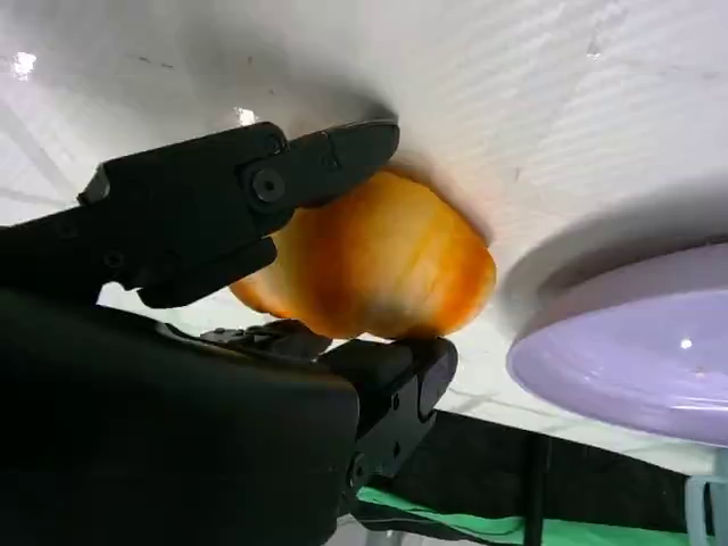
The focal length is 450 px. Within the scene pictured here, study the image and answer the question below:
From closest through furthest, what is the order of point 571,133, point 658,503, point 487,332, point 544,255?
point 571,133 < point 544,255 < point 487,332 < point 658,503

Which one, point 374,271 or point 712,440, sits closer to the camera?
point 374,271

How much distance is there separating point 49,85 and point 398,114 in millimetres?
116

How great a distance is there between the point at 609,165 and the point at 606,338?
116 millimetres

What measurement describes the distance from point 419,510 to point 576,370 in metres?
0.526

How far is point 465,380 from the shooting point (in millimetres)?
345

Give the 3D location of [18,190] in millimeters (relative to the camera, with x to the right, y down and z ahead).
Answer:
(-172, -43, 219)

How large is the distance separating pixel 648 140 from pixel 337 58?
0.261ft

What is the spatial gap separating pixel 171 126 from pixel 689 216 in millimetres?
165

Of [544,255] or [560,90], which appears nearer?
[560,90]

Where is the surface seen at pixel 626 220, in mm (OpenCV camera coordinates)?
(81, -18, 137)

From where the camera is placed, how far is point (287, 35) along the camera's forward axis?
107 millimetres

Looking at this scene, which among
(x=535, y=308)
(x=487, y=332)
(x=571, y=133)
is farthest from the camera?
(x=487, y=332)

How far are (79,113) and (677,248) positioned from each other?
20.6 cm

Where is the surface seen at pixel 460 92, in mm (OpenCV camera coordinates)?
(24, -46, 110)

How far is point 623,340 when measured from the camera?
20.6 centimetres

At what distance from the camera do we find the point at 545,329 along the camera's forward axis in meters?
0.151

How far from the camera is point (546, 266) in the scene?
17.2 centimetres

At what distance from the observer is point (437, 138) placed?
12.6cm

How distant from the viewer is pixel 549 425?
16.51 inches

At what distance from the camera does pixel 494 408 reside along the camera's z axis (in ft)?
1.337

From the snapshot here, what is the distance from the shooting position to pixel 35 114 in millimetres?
160

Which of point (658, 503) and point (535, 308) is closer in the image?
point (535, 308)
